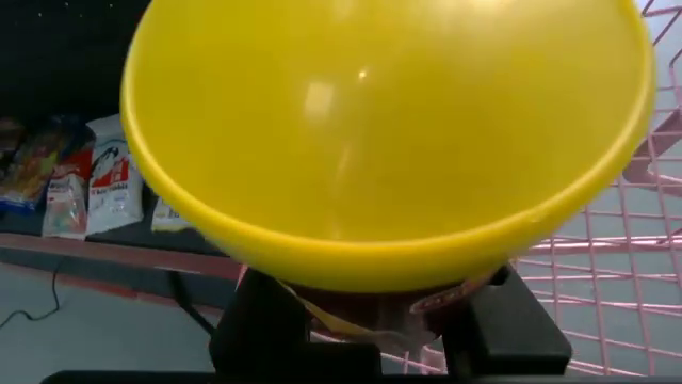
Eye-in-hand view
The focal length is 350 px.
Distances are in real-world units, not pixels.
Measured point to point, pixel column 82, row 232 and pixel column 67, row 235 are 3.6 cm apart.
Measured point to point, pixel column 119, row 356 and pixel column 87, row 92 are 80.8 cm apart.
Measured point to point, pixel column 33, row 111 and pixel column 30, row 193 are 26.9 cm apart.
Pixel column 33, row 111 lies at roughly 85.0 cm from the camera.
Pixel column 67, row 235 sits 63.6 cm from the camera.
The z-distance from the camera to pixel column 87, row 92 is 72.0 cm.
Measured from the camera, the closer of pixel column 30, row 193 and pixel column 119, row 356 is pixel column 30, row 193.
